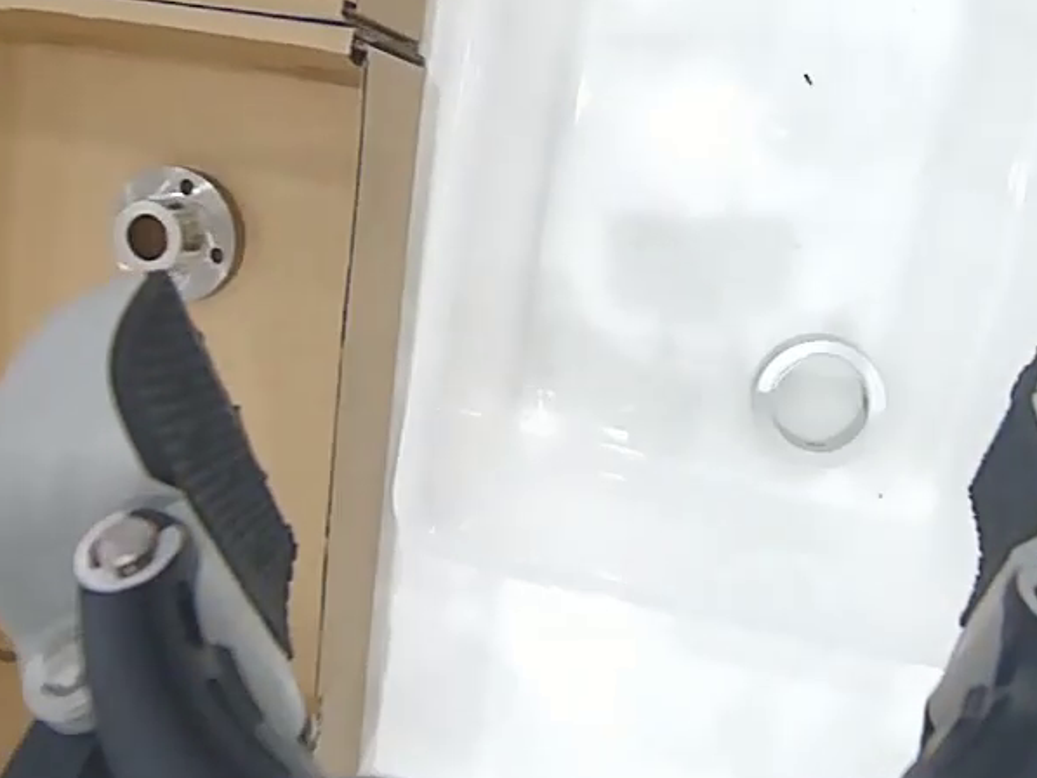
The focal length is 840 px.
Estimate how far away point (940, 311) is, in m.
0.31
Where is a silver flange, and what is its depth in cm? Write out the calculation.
Position in the image: (174, 224)
Edges: (121, 200), (239, 259)
Size in pixels = √((239 − 121)² + (259 − 200)²) = 132 px
Real size ≈ 4.9 cm
Depth = focal length × real size / size in pixels = 840 × 4.9 / 132 = 31.2 cm
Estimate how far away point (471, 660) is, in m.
0.35
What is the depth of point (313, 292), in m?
0.34
